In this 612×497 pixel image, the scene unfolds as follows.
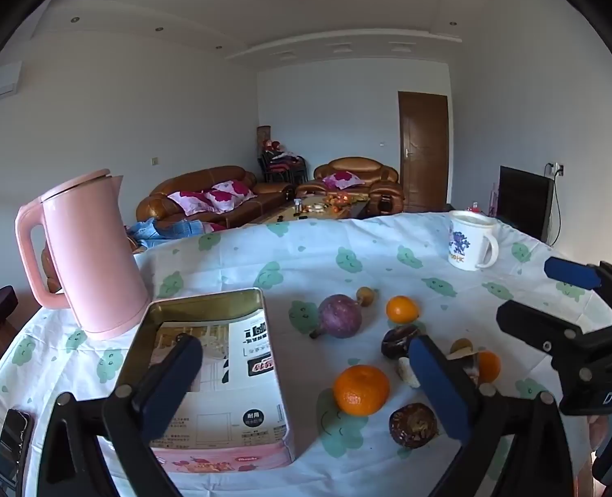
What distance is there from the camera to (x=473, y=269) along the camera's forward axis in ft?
1.289

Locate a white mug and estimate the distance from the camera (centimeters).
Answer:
[472,240], 37.2 centimeters

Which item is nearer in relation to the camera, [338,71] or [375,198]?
[375,198]

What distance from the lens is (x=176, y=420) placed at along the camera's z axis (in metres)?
0.162

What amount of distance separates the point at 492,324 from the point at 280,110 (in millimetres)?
4799

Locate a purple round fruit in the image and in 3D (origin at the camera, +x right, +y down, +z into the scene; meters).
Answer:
[339,316], at (0.035, 0.070, 0.250)

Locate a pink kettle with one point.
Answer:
(87,256)

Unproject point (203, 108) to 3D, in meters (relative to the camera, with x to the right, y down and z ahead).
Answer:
(-1.460, -2.040, 2.957)

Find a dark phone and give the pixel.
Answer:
[10, 443]

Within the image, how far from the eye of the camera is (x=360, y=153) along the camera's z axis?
4042 mm

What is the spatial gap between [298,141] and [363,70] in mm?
1821

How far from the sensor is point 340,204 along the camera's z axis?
7.005ft

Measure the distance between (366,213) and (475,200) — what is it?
1784 mm

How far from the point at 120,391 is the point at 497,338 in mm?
356

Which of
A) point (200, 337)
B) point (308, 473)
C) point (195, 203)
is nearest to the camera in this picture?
point (308, 473)

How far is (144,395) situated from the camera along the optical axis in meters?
0.058

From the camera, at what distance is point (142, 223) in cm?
128.1

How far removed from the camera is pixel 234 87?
11.464ft

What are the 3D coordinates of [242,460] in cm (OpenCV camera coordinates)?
(-4.2, 13.9, 11.6)

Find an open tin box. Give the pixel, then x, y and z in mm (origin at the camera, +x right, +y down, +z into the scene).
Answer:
(230, 367), at (-79, 122, 229)

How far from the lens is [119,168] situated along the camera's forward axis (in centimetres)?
195.0

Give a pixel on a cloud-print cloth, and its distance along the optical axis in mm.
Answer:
(373,248), 463 mm
